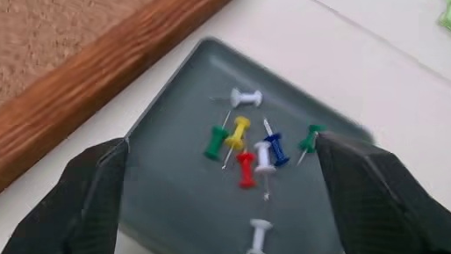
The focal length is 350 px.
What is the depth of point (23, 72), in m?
0.132
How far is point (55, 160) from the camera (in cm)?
13.8
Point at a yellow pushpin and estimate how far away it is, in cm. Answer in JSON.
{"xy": [235, 141], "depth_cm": 16.2}
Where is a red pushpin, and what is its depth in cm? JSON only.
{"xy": [245, 158], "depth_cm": 16.0}
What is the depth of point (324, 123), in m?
0.178
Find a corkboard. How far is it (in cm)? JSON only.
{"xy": [48, 1], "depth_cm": 15.1}
